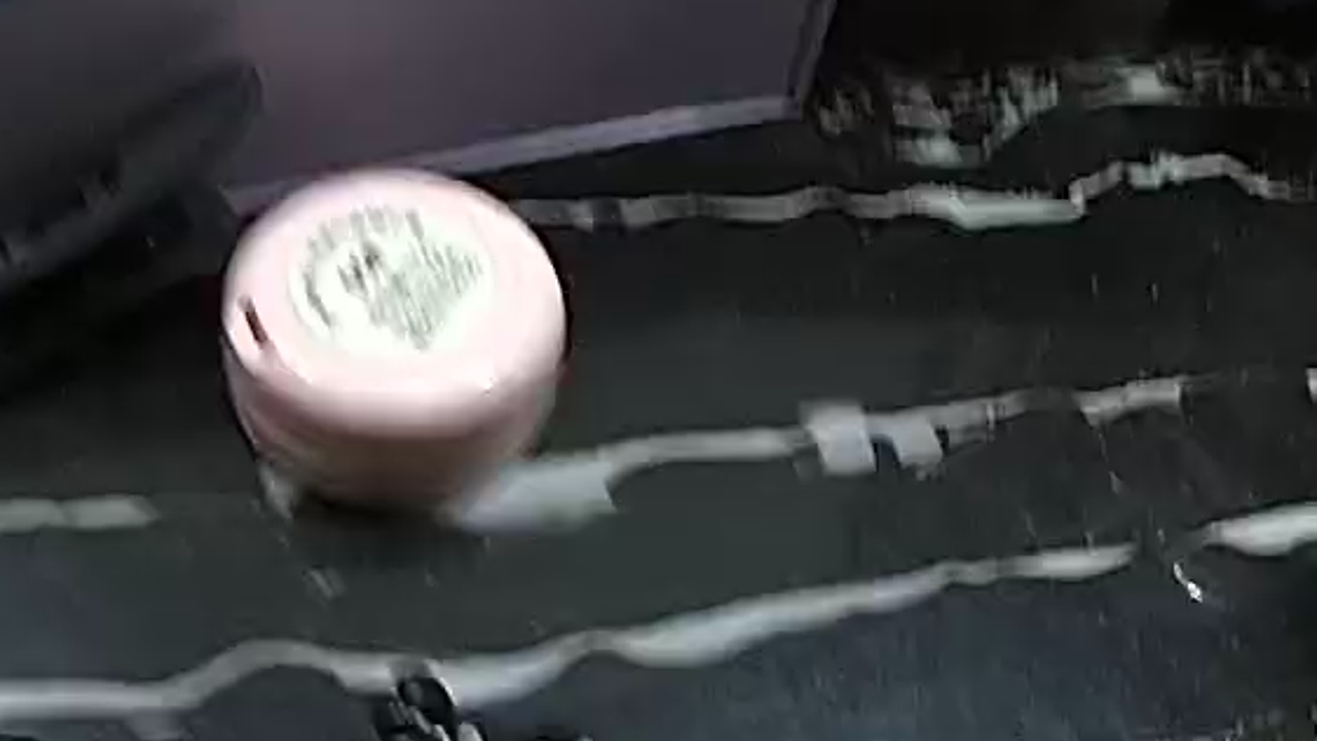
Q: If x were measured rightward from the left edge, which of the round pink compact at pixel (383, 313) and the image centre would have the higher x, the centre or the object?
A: the centre
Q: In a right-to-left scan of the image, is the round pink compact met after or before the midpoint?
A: after
